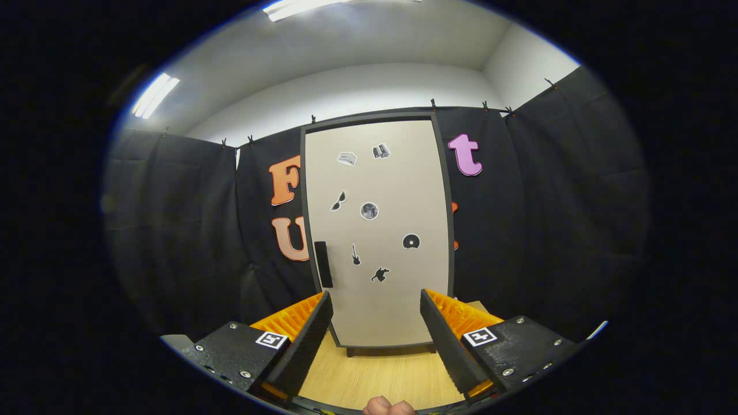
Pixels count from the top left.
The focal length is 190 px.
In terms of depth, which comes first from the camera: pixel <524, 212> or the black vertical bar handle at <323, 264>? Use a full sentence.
In the comparison between pixel <524, 212> and the black vertical bar handle at <323, 264>, the closer to the camera is the black vertical bar handle at <323, 264>.
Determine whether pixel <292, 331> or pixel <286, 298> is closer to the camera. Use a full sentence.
Of pixel <286, 298> and pixel <292, 331>, the one nearer the lens is pixel <292, 331>.
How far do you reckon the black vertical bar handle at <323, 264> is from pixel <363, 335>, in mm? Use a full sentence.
The distance from the black vertical bar handle at <323, 264> to pixel <363, 335> is 305mm.
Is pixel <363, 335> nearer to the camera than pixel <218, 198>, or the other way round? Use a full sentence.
Between pixel <218, 198> and pixel <363, 335>, the one closer to the camera is pixel <363, 335>.
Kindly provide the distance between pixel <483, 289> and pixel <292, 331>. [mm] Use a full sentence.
The direct distance between pixel <483, 289> and pixel <292, 331> works out to 1161mm.
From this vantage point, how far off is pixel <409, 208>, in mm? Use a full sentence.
From the look of it, pixel <409, 208> is 451mm from the camera.
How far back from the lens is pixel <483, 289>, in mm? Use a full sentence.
The camera depth at pixel <483, 289> is 905mm.
